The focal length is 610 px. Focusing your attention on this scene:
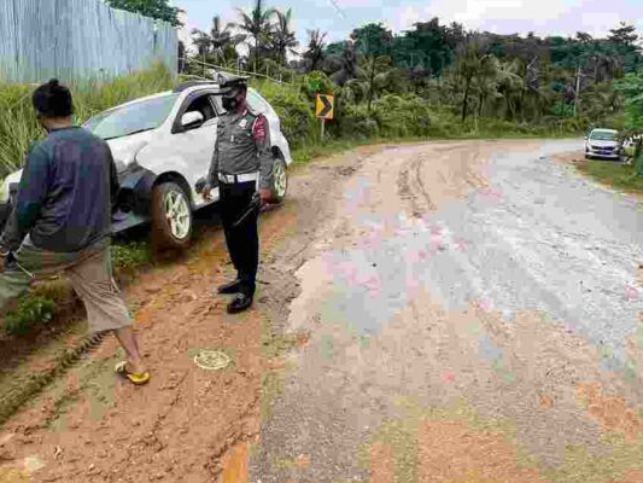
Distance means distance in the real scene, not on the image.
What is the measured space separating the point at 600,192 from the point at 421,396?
9.97 m

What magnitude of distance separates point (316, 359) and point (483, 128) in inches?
1695

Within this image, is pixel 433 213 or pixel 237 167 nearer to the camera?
pixel 237 167

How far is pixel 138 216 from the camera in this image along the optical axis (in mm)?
5819

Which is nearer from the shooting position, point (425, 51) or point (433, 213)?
point (433, 213)

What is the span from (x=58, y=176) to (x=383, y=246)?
4.29 m

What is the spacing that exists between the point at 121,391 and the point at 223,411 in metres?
0.68

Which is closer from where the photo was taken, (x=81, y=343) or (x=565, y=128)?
(x=81, y=343)

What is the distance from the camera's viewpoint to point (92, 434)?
3161mm

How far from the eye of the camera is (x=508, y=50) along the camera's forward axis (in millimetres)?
62905

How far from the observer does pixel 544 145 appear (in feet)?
103

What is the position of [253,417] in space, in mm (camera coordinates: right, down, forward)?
(-374, 968, 3354)

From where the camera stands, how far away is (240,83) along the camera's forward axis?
473cm

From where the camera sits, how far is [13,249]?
130 inches

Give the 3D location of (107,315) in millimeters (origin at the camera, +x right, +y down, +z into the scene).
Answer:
(-1278, 444, 3583)

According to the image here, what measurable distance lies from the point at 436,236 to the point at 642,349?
3.29m

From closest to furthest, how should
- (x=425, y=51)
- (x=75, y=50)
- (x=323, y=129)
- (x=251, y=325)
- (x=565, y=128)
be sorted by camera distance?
1. (x=251, y=325)
2. (x=75, y=50)
3. (x=323, y=129)
4. (x=565, y=128)
5. (x=425, y=51)

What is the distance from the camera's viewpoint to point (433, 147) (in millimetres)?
24445

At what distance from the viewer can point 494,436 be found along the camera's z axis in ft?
10.6

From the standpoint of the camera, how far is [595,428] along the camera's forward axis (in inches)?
132

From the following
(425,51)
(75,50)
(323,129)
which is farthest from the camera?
(425,51)

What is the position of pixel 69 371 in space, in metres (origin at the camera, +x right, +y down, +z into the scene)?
(-1.62, 0.83, 3.83)

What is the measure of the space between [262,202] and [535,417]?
8.09ft
